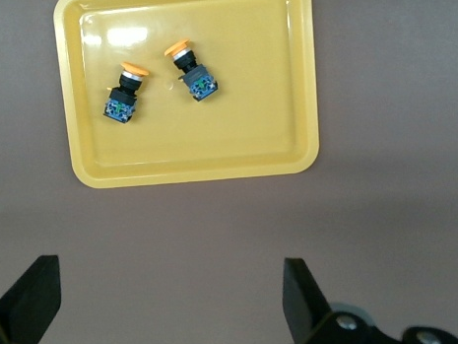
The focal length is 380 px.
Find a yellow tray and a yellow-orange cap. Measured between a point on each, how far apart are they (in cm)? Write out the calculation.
Yellow tray: at (247, 22), depth ≈ 51.8 cm
Yellow-orange cap: at (181, 44), depth ≈ 49.1 cm
Difference in the image plane ≈ 9.6 cm
Depth difference = 51.8 − 49.1 = 2.7 cm
Total distance = √(difference in the image plane² + depth difference²) = √(9.6² + 2.7²) = 10.0 cm
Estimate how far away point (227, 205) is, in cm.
54.8
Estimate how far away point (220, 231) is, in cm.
55.3
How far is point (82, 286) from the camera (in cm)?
56.9
